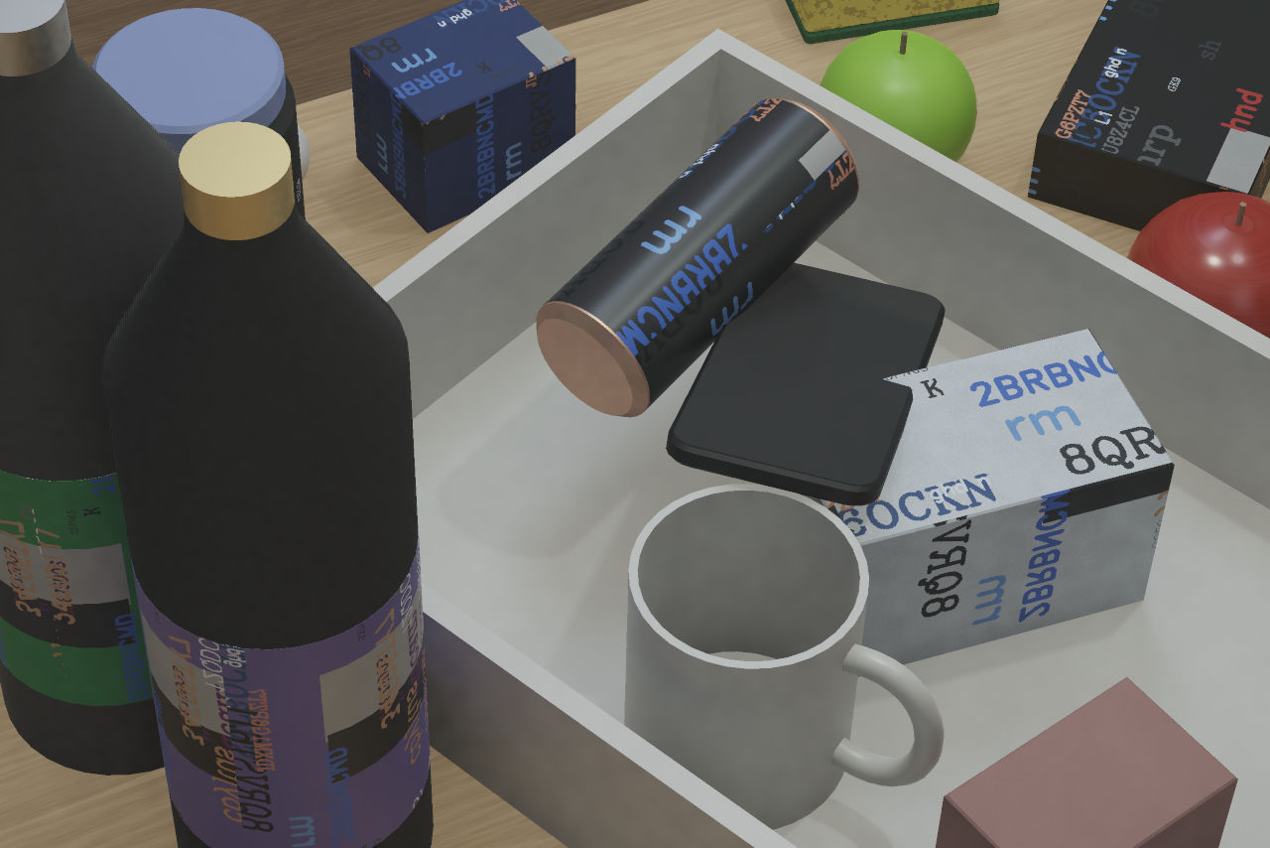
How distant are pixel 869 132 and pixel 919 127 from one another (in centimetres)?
5.2

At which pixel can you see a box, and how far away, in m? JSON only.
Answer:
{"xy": [460, 105], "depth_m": 1.193}

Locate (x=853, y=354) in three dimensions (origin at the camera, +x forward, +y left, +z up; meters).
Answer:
(1.083, -0.080, 0.025)

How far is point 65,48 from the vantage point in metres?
0.85

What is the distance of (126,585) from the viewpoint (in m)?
0.97

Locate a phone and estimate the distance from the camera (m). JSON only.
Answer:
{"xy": [810, 386], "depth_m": 1.058}

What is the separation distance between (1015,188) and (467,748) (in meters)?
0.38

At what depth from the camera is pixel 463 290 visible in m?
1.14

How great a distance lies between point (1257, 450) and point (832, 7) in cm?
30.5

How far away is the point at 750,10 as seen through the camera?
4.373 ft

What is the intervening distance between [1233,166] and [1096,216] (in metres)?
0.06

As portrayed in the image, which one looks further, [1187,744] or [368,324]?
[1187,744]

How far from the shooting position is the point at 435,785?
1042 millimetres

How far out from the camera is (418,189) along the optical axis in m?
1.22

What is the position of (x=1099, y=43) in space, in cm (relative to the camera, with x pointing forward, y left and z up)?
(126.4, -19.7, 16.2)

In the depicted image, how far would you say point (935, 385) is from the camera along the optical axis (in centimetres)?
106.8

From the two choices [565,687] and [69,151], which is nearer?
[69,151]

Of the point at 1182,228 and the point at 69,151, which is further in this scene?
the point at 1182,228

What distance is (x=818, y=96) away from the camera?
1180 millimetres
